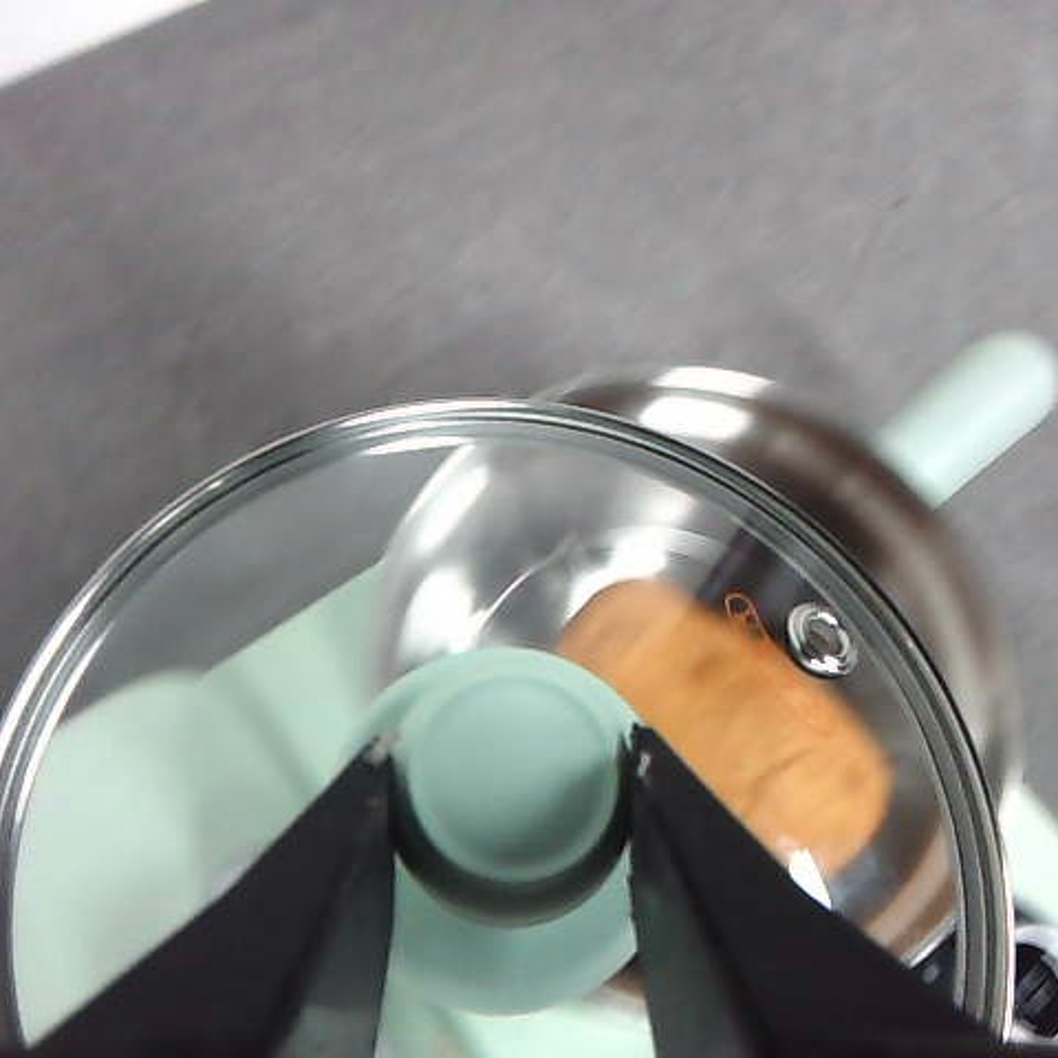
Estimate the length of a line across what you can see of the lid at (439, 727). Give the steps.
Actual size ≈ 15.2 cm
Edges: (1, 727), (959, 727)
Size in pixels = 959 - 1 = 958 px
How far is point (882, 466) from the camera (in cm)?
26.2
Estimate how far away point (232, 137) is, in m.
0.465
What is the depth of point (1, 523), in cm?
38.4
